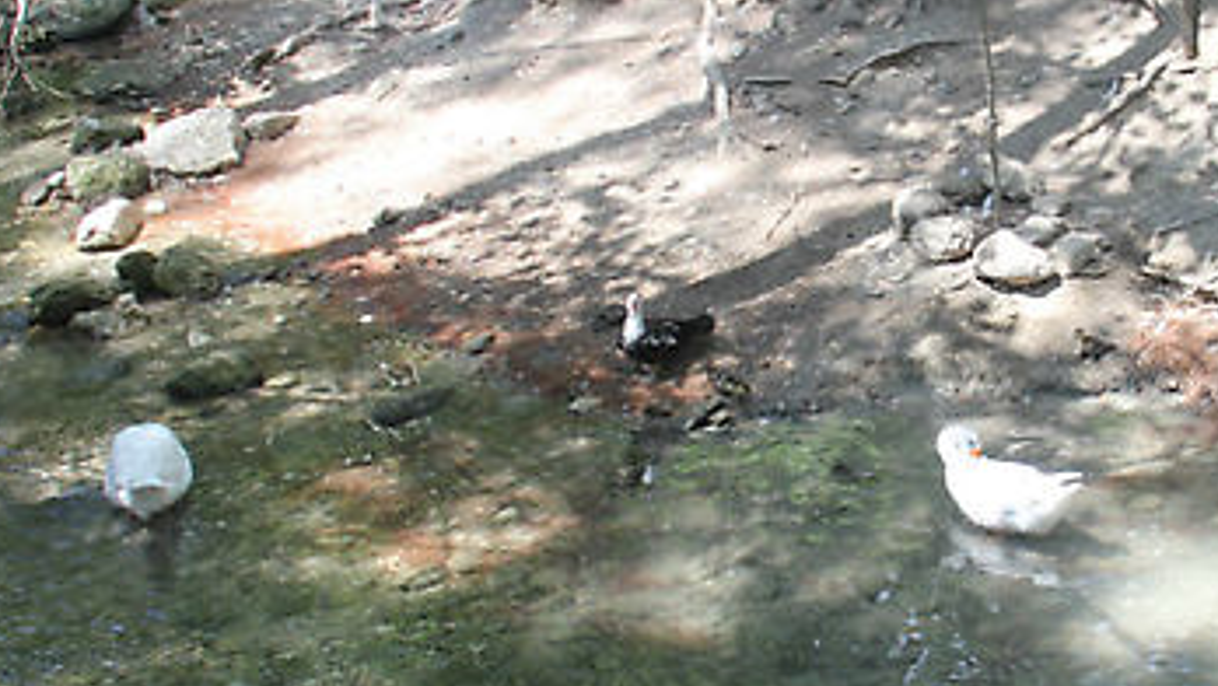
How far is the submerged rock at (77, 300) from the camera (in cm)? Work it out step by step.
Opposite edges: (26, 309), (118, 288)
True size ≈ 39.5 cm
Size in the image = √((118 - 26)² + (309 - 288)²) = 94 px
Focal length ≈ 2040 px
Depth = focal length × true size / size in the image = 2040 × 39.5 / 94 = 857.2 cm
